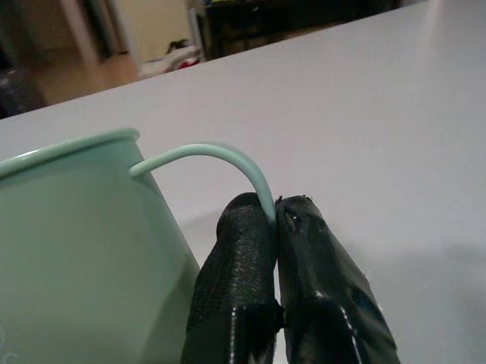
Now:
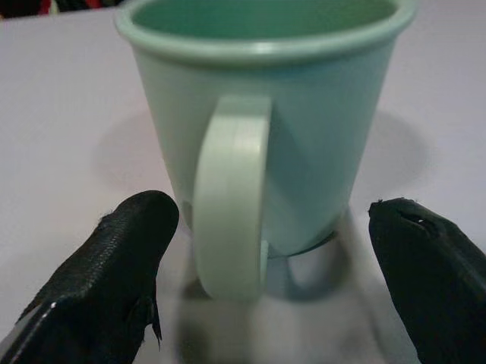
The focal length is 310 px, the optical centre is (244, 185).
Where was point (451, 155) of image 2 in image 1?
hidden
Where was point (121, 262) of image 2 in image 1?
on the gripper
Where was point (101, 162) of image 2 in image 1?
out of view
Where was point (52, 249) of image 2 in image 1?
out of view
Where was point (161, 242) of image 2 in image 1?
on the gripper
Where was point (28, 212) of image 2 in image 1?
out of view
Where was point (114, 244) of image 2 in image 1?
on the gripper
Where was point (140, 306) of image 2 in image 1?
on the gripper
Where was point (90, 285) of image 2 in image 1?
on the gripper
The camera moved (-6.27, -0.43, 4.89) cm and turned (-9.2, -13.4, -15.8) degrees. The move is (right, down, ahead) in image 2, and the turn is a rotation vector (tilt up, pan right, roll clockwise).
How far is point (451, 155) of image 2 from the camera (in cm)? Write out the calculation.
Same point in image 1: hidden, so can't triangulate
Depth by eye: about 17.1 cm
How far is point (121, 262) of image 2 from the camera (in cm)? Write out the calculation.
Same point in image 1: it moves with the camera, so can't triangulate
Depth by eye: about 6.5 cm
